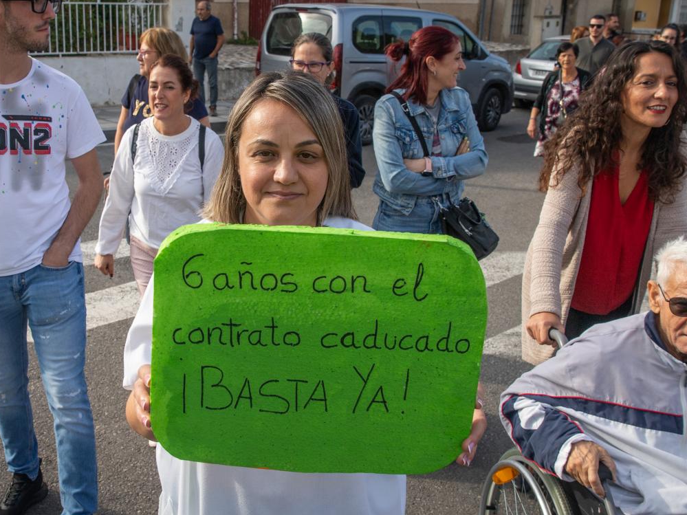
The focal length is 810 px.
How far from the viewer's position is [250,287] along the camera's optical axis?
4.73 feet

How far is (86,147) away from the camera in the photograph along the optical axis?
2998 mm

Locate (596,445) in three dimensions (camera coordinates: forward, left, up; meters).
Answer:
(2.34, -0.71, -0.53)

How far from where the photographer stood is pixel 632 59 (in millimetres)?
3255

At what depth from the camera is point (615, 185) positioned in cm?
331

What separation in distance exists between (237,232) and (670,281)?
168 cm

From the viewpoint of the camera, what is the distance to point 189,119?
3968 millimetres

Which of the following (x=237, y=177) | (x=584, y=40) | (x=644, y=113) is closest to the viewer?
(x=237, y=177)

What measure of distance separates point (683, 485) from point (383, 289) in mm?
1423

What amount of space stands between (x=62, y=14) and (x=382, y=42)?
18.0 feet

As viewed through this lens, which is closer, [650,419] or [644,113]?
[650,419]

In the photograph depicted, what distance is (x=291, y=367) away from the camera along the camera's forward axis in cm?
151

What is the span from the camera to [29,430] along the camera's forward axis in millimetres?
3148

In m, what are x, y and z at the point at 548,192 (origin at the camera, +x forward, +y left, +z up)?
(3.37, -0.83, 0.26)

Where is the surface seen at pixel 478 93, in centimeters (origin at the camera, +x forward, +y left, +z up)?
(1356, -220, 269)

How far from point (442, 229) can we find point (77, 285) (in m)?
1.97

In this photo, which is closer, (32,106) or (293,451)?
(293,451)

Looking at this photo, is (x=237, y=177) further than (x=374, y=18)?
No

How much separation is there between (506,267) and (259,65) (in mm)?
7106

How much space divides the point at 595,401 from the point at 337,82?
975 cm

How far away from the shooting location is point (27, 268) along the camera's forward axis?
2.86 m

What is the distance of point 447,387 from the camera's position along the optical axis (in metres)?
1.53

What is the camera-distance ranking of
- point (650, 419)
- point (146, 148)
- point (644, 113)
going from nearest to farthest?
point (650, 419)
point (644, 113)
point (146, 148)
